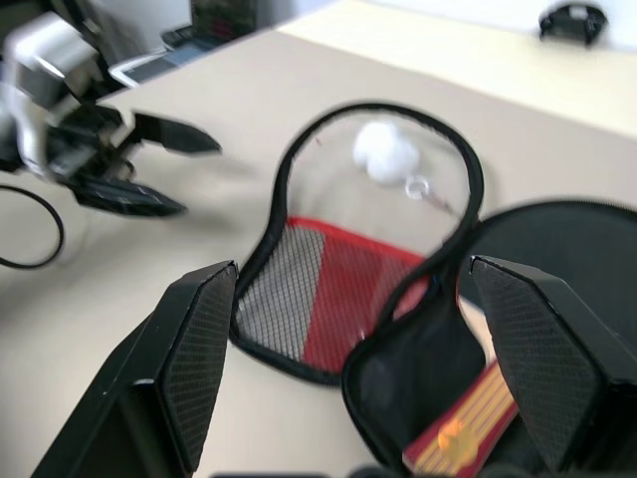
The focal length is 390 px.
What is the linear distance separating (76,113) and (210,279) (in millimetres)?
260

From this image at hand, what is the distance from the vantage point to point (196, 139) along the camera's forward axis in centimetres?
34.0

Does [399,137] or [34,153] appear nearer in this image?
[34,153]

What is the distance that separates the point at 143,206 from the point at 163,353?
0.792 feet

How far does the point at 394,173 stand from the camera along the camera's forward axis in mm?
377

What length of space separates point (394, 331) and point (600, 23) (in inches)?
23.59

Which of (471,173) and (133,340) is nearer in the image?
(133,340)

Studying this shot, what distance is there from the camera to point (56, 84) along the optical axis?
0.24m

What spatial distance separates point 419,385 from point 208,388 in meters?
0.18

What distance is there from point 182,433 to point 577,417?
2.61 inches

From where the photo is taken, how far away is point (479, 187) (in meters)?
0.34

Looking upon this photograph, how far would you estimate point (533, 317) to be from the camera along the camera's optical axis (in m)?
0.08

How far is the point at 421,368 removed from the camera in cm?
23.9

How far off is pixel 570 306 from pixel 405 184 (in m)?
0.31

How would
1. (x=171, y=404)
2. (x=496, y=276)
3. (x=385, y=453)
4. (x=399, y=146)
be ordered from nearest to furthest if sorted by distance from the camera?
(x=171, y=404) → (x=496, y=276) → (x=385, y=453) → (x=399, y=146)

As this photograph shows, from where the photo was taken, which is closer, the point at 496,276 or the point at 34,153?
the point at 496,276

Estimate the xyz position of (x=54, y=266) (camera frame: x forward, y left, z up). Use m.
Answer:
(0.352, 0.235, -0.025)

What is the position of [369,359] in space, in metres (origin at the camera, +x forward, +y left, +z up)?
(0.244, -0.034, -0.075)

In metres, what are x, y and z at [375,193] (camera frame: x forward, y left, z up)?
(0.372, -0.058, 0.043)

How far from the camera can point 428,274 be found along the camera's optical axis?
27.8 cm

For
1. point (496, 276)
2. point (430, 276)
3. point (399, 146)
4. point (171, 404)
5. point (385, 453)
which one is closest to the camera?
point (171, 404)

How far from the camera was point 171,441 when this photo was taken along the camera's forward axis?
0.213ft

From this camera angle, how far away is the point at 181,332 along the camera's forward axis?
0.07m
